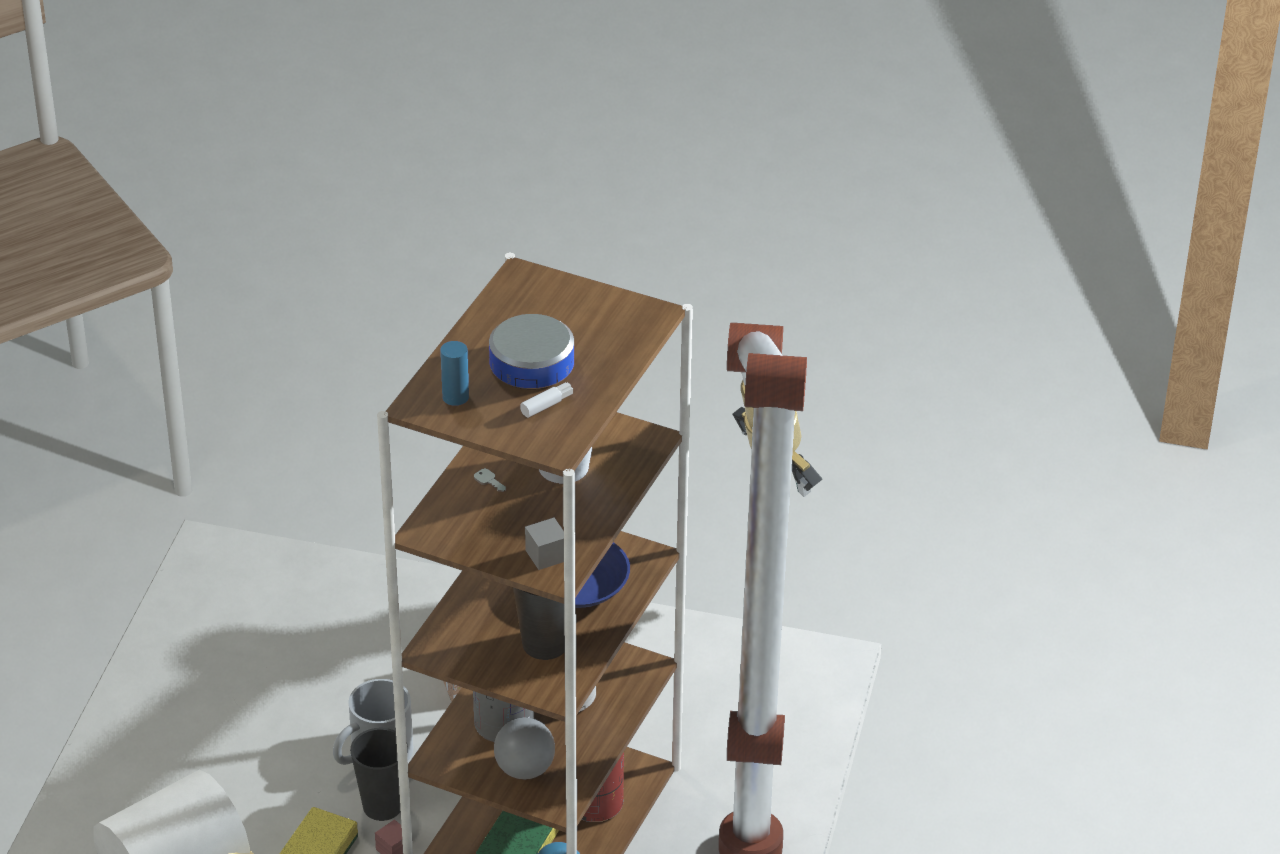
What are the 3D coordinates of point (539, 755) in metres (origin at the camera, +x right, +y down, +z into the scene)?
(-0.108, 0.354, 3.391)

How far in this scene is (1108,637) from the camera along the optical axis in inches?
189.28

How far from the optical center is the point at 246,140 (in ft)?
18.95

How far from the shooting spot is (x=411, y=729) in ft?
12.07

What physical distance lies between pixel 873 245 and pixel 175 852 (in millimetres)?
2743

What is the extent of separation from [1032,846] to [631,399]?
113.7cm

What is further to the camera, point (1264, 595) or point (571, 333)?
point (1264, 595)

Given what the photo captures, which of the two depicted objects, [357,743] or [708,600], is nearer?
[357,743]

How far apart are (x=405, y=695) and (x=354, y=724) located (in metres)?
0.07

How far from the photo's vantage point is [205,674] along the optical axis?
3.80 metres

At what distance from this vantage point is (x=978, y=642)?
4.80 m

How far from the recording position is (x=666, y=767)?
12.067 ft

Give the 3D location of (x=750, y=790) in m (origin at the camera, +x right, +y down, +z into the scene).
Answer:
(0.123, 0.404, 3.498)

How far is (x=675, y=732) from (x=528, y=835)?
21.6 cm

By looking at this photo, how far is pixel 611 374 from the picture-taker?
10.353ft

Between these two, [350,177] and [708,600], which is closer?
[708,600]

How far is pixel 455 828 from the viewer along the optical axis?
3.60 m

